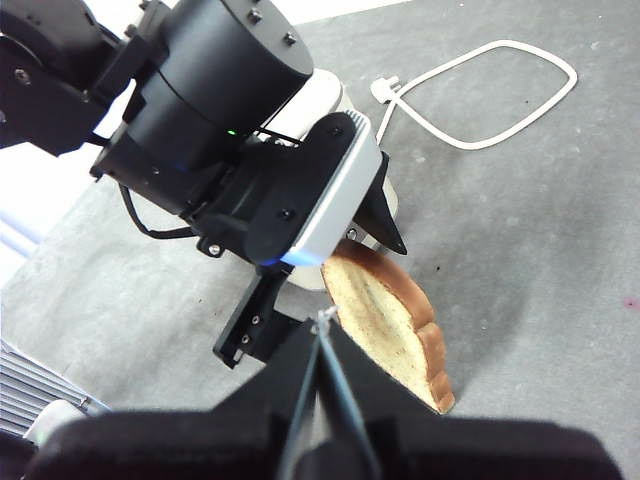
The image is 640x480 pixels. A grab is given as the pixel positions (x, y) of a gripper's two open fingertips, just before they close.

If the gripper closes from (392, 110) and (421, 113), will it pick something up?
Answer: No

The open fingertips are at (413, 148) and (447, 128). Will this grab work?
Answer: No

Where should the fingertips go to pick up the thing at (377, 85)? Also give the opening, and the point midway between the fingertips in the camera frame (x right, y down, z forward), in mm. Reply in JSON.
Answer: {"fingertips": [[402, 122], [419, 108]], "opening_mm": 29, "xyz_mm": [110, -164, 598]}

